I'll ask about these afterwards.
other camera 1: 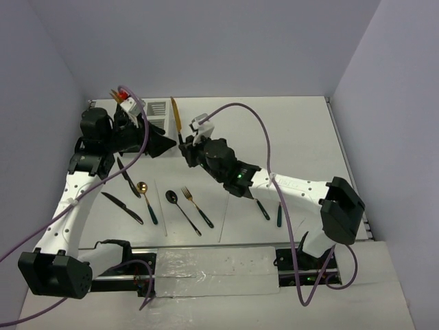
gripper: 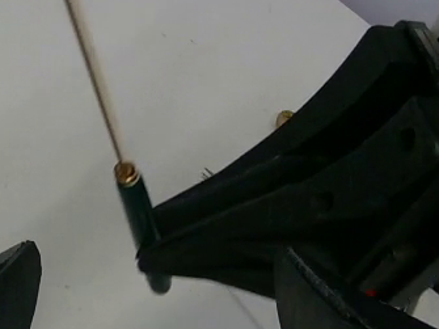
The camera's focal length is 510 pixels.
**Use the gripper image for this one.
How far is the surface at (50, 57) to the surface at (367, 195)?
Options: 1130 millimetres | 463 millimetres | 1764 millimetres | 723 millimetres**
463 millimetres

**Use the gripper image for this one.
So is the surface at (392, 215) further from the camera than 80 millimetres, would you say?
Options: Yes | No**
Yes

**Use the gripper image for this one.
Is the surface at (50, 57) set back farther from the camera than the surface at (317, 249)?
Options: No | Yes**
Yes

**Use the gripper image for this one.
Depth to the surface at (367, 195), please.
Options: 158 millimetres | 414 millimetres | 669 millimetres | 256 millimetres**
158 millimetres

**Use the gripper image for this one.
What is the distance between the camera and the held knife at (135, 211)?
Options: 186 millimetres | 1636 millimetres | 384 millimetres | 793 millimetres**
186 millimetres

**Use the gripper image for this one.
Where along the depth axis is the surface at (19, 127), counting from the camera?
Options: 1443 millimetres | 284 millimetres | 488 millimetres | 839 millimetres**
488 millimetres

